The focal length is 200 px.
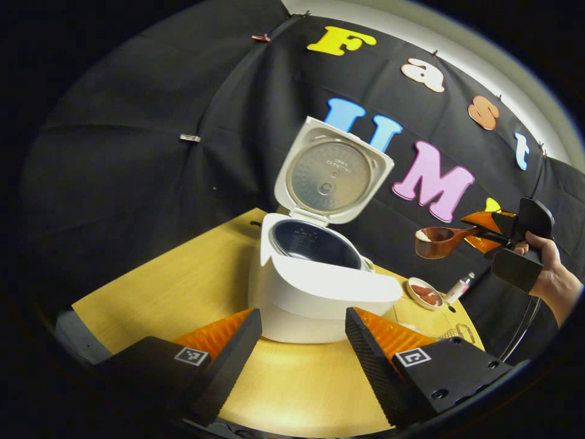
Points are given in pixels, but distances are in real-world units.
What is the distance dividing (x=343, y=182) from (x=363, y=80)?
67.1 cm

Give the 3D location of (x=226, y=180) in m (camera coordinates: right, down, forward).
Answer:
(-0.302, -0.202, 0.846)

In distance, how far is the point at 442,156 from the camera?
2.092 ft

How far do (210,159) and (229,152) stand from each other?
96 millimetres

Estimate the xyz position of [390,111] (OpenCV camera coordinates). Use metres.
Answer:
(0.419, -0.542, 0.648)

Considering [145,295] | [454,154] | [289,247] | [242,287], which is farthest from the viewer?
[454,154]

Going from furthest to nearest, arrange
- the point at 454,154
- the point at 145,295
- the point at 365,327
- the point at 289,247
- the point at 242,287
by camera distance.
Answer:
the point at 454,154, the point at 289,247, the point at 242,287, the point at 145,295, the point at 365,327

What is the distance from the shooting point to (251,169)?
32.75 inches

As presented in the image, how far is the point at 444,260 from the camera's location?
0.763 metres

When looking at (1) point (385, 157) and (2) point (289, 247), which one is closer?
(1) point (385, 157)

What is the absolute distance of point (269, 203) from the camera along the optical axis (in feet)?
2.844

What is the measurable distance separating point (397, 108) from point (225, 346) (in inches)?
38.46

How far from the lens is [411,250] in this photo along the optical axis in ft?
2.611

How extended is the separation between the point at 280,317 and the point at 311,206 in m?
0.321

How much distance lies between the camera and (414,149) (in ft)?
2.212

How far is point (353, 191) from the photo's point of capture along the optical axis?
1.533 ft

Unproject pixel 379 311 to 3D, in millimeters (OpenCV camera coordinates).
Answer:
(135, 164, 252)

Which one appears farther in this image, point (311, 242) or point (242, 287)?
point (311, 242)

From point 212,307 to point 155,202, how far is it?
63.2cm

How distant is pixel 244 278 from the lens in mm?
426

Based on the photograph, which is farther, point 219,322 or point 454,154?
point 454,154

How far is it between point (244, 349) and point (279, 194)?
1.270ft

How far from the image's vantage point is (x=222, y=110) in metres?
0.708
